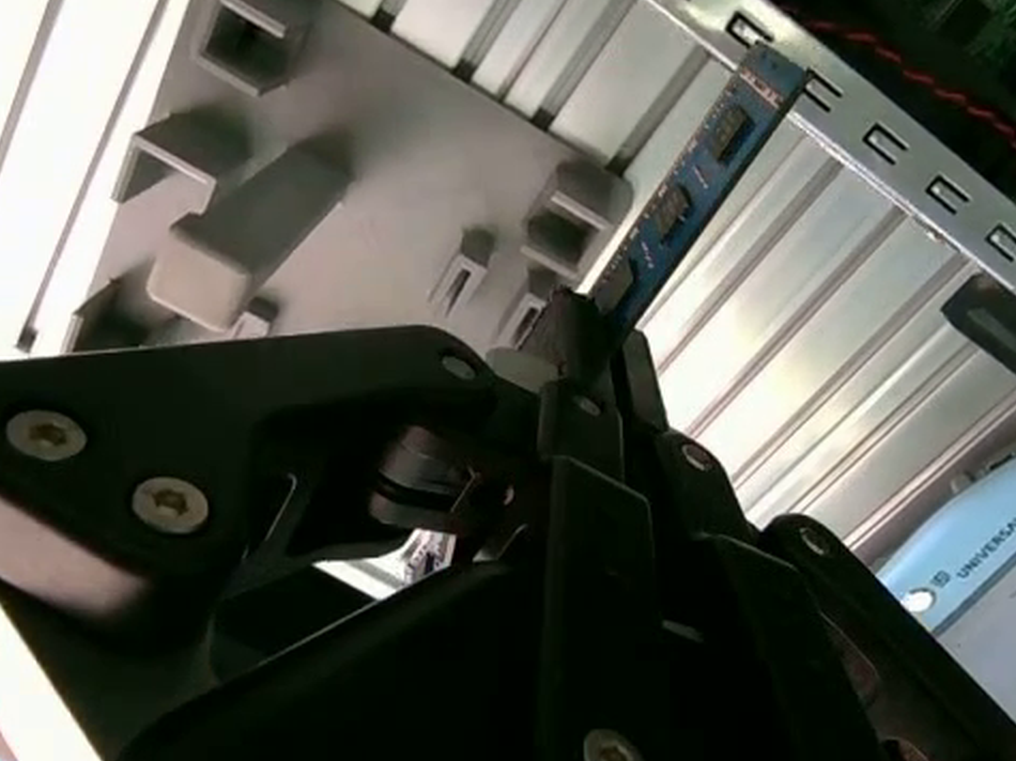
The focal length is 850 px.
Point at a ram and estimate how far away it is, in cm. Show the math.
Location: (694, 189)
Endpoints: (610, 315), (784, 58)
Size in pixels = sqrt((784 - 610)^2 + (315 - 58)^2) = 310 px
True size ≈ 5.2 cm
Depth = focal length * true size / size in pixels = 850 * 5.2 / 310 = 14.3 cm
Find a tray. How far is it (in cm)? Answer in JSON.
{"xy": [321, 144], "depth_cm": 37.9}
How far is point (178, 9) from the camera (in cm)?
35.9
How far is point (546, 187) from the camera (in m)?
0.379
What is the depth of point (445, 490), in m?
0.115
